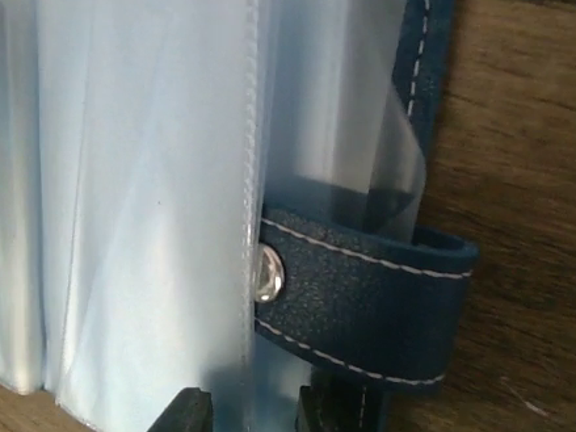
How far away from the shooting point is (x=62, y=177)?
102 millimetres

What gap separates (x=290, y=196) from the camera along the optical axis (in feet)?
0.271

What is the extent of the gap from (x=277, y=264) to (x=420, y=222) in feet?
0.082

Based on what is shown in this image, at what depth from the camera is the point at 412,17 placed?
77 millimetres

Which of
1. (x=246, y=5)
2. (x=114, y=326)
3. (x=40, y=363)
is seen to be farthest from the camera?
(x=40, y=363)

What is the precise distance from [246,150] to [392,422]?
0.184ft

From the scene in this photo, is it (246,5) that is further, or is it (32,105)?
(32,105)

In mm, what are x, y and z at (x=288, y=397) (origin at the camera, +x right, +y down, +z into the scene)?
(0, 32, 90)

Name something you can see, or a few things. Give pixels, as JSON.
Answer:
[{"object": "clear sleeves", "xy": [144, 181]}]

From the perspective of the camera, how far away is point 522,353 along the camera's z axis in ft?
0.269

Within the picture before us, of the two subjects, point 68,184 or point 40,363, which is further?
point 40,363

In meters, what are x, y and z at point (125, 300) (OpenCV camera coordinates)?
(-0.032, 0.016, 0.098)

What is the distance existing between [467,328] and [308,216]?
0.109 ft

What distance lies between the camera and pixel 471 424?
0.286 ft

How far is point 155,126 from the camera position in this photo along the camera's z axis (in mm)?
84

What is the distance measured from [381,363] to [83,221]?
6.3cm

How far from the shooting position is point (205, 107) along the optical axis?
7.9 centimetres

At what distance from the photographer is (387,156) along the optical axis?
0.265ft
